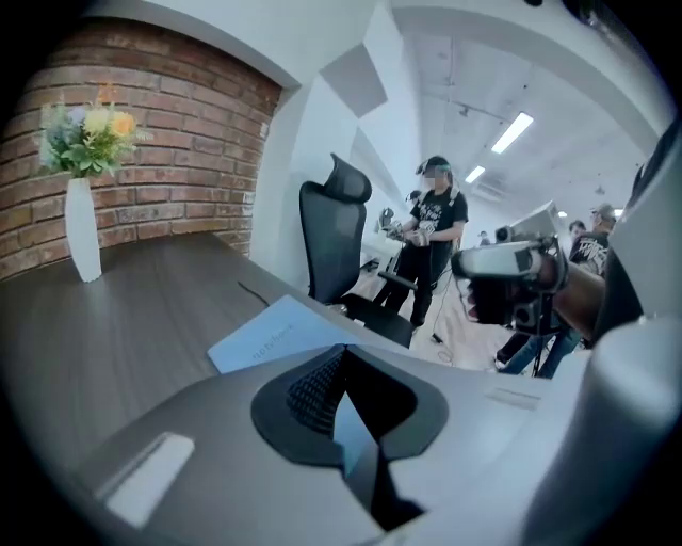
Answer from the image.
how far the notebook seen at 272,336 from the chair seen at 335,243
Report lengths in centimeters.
54.5 centimeters.
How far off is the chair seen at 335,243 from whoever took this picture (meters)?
0.715 meters.
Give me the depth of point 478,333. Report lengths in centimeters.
175.3 centimeters.
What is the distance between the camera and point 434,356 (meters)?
1.300 meters.
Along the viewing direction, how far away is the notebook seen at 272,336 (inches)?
8.7 inches.
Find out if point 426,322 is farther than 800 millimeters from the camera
Yes.
